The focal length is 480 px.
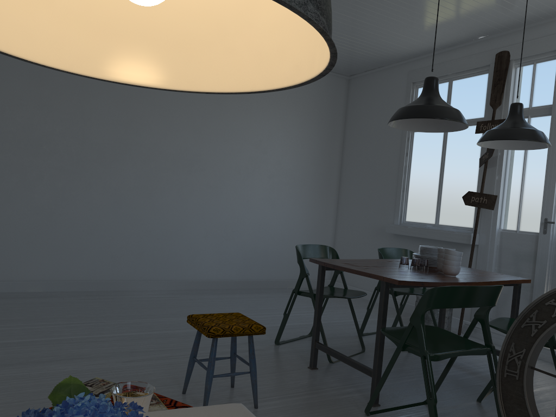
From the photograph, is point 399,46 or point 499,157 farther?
point 399,46

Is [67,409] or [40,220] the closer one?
[67,409]

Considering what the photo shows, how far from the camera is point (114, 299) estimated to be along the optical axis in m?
6.00

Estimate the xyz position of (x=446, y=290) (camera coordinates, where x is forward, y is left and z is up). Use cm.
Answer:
(279, -97, -43)

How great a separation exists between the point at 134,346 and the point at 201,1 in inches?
151

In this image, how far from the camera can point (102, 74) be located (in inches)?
38.4

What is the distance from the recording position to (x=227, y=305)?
622cm

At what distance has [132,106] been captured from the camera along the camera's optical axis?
653 centimetres

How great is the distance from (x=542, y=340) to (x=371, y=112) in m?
5.61

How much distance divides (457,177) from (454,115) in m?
2.75

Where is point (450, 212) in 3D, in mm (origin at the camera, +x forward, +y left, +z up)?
(6381, -2292, 69)

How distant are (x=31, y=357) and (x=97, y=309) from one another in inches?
65.3

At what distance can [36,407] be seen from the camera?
2.94 meters

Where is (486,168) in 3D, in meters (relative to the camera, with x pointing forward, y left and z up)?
(5.72, -2.48, 0.58)

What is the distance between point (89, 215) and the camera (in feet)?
20.8

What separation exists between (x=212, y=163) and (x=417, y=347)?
4.87m

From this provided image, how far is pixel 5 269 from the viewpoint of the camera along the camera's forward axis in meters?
5.90

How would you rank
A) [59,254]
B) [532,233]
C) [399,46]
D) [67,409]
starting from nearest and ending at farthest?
[67,409]
[532,233]
[59,254]
[399,46]

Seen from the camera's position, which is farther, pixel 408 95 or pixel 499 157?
pixel 408 95

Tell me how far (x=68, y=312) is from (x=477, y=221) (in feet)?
15.6

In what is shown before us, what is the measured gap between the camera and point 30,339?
13.8ft

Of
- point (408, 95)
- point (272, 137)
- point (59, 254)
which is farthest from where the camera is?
point (272, 137)

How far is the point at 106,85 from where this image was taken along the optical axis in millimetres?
6343
